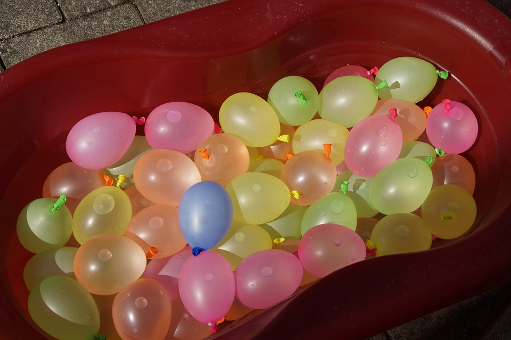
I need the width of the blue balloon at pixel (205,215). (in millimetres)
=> I'd put it at 54 millimetres.
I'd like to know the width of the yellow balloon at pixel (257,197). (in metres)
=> I'd estimate 0.053 metres.
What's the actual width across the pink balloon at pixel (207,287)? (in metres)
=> 0.052 metres or so.
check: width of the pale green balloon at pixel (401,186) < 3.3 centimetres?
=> No
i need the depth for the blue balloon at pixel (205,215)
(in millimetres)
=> The camera is 686 millimetres from the blue balloon at pixel (205,215).
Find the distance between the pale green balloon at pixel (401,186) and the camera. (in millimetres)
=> Looks like 724 millimetres.
